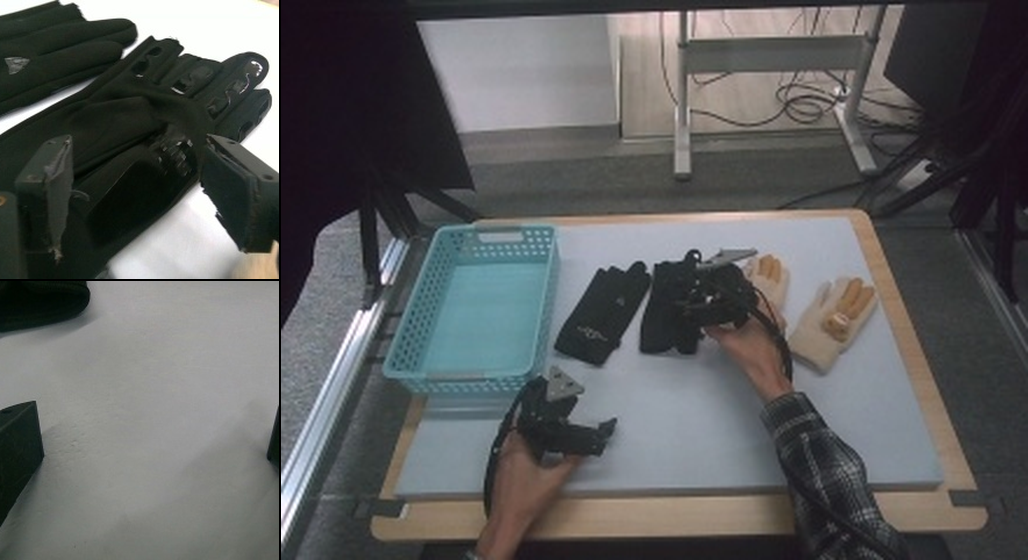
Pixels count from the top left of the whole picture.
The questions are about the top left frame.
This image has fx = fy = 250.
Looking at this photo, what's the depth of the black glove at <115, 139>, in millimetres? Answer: 134 millimetres
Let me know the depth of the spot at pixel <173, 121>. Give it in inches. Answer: 6.0 inches
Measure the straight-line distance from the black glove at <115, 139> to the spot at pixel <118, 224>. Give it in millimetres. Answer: 46 millimetres
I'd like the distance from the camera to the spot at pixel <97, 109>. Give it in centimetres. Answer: 14.8 centimetres
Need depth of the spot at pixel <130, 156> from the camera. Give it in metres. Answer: 0.124 metres
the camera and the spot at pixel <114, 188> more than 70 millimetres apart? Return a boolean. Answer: True
